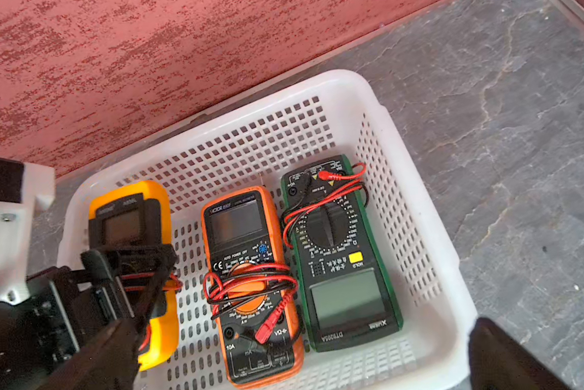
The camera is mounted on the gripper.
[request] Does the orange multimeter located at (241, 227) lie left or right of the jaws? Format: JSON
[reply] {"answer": "left"}
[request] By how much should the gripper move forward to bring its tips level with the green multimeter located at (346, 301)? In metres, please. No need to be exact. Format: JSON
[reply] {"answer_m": 0.17}
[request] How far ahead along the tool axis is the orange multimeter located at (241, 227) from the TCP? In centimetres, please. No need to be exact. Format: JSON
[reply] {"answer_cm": 23}
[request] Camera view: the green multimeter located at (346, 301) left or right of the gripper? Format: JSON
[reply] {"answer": "right"}
